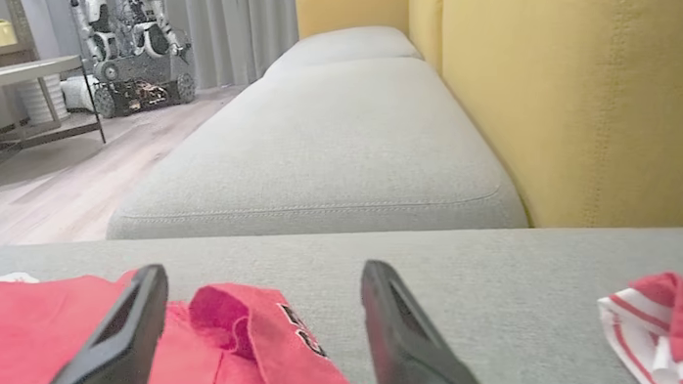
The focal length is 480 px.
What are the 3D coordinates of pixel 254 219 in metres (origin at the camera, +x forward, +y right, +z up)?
(0.597, -0.108, -0.034)

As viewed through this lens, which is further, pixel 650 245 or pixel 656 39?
pixel 656 39

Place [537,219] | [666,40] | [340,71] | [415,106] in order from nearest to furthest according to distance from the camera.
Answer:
[666,40] < [537,219] < [415,106] < [340,71]

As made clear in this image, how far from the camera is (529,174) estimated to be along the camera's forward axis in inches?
25.53

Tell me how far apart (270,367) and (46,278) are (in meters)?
0.304

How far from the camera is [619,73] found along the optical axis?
486 millimetres

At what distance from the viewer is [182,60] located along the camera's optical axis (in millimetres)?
3343

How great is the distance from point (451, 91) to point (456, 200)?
73.2cm

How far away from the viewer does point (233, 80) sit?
3781mm

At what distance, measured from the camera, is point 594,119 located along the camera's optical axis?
514mm

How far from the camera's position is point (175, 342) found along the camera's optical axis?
204 millimetres

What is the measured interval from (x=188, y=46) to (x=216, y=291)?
346.0 centimetres

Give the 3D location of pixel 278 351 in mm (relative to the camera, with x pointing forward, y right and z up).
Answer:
(191, -25, -65)

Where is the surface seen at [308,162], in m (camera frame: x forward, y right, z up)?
(0.667, -0.046, 0.039)

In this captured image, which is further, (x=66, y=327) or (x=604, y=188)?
(x=604, y=188)

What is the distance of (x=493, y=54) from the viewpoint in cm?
83.9

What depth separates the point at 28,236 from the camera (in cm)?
137.3

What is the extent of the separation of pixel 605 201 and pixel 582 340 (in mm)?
297

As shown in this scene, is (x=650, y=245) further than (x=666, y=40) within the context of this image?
No

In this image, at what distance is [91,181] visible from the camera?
73.43 inches

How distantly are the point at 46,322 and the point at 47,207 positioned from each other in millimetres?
1667

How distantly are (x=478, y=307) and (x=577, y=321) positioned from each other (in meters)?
0.052

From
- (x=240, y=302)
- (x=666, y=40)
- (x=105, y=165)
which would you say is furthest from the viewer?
(x=105, y=165)
